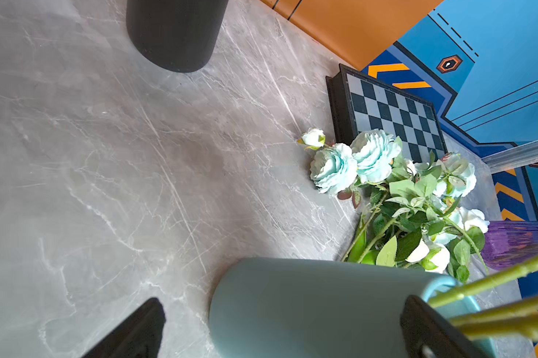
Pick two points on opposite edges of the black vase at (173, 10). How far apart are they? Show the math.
Physical size ≈ 10.0 cm
Edge pixels: (127, 8), (223, 14)
Size in the image = √((223 - 127)² + (14 - 8)²) = 96 px
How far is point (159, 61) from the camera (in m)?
0.289
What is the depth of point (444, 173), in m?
0.470
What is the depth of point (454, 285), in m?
0.118
